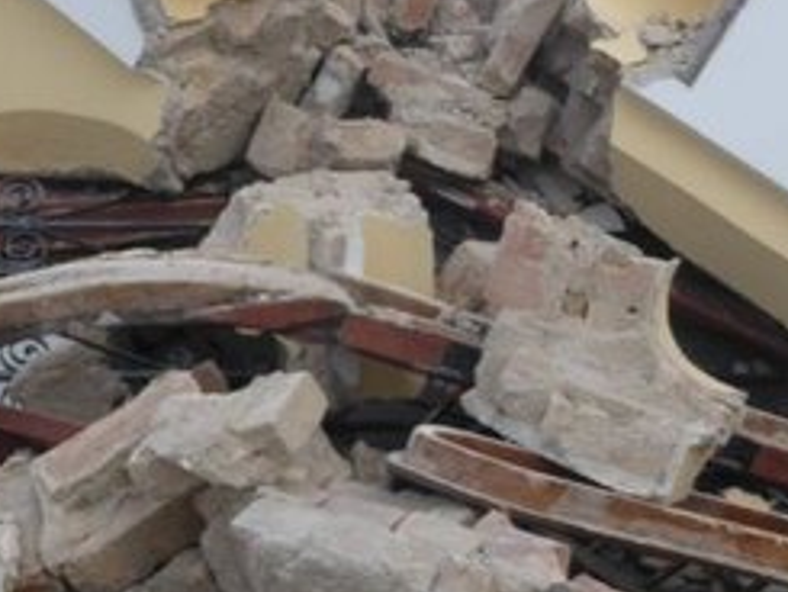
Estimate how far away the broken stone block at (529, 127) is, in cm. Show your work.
Edge pixels: (538, 85), (514, 157)
Real size ≈ 28.8 cm
Size in the image = √((538 - 514)² + (157 - 85)²) = 76 px
Focal length ≈ 1850 px
Depth = focal length × real size / size in the image = 1850 × 28.8 / 76 = 701.1 cm
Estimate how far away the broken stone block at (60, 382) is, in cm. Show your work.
Edge pixels: (26, 412), (94, 347)
Real size ≈ 30.6 cm
Size in the image = √((94 - 26)² + (412 - 347)²) = 94 px
Depth = focal length × real size / size in the image = 1850 × 30.6 / 94 = 602.2 cm
